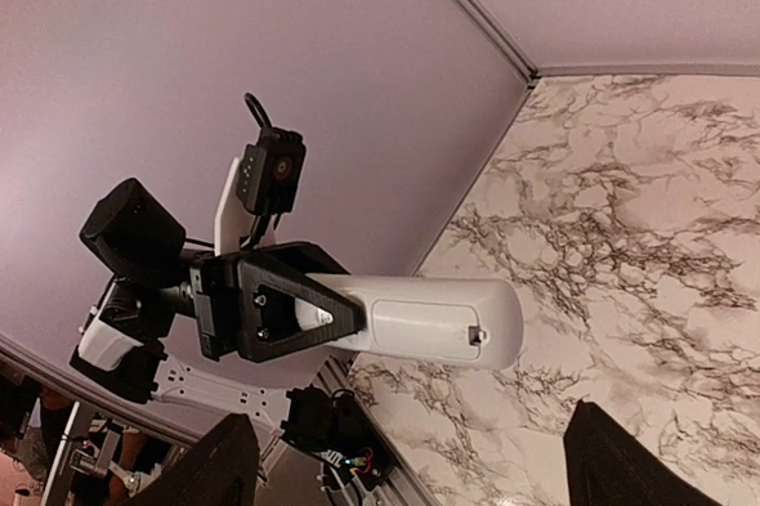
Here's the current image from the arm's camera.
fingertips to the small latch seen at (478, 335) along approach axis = 3.6 inches
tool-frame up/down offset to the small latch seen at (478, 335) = down 2.1 inches
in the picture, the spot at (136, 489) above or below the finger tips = below
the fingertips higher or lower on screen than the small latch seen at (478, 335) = lower
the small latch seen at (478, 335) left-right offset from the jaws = right 1.3 inches
